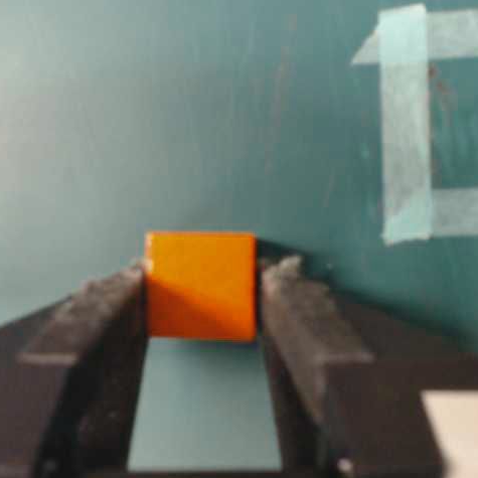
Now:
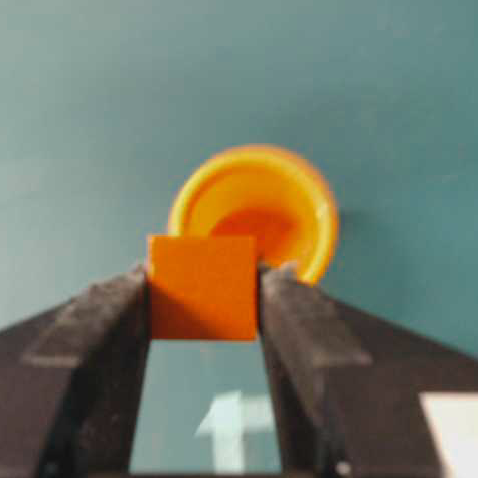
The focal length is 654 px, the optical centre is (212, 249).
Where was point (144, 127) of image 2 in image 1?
out of view
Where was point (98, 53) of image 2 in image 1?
out of view
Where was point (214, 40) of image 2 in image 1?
out of view
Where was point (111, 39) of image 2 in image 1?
out of view
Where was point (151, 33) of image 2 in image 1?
out of view
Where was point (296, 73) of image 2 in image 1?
out of view
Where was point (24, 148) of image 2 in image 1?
out of view
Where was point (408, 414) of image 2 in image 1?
on the gripper
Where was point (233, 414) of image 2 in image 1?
[412, 40]
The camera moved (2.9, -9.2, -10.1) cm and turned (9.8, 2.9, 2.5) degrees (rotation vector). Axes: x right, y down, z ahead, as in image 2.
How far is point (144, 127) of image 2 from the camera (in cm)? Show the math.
In image 1: out of view, so can't triangulate
Depth ≈ 28.7 cm
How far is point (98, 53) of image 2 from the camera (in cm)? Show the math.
In image 1: out of view, so can't triangulate
Depth ≈ 29.3 cm
